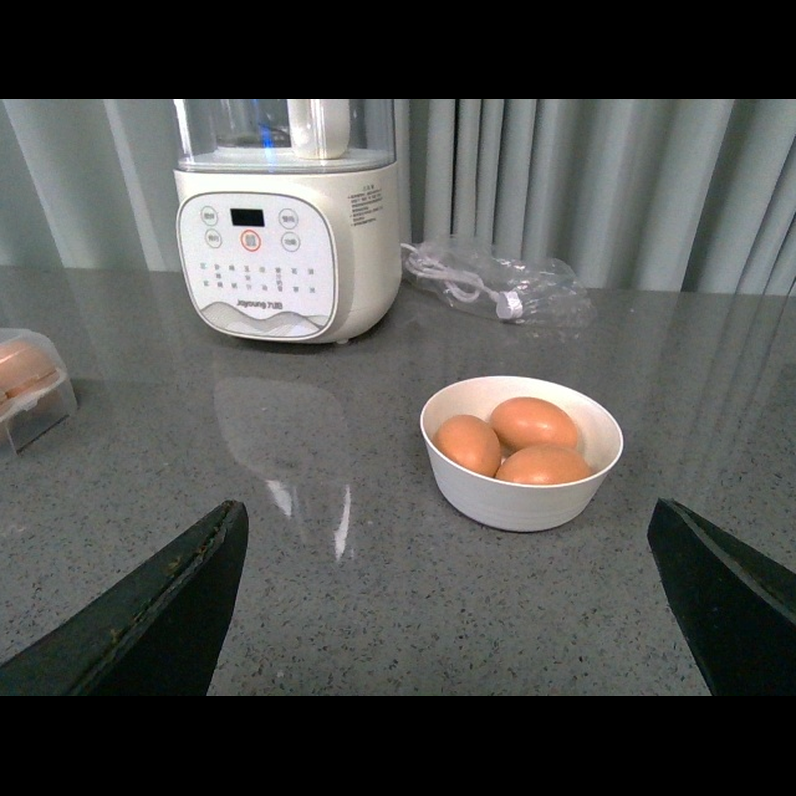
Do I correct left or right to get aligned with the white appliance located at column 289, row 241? For the white appliance located at column 289, row 241, it's left.
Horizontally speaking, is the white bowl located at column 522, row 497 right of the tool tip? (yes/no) Yes
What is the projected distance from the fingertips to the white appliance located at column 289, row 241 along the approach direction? Close to 14.0 inches.
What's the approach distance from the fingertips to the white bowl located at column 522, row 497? That'd be 4.8 inches.
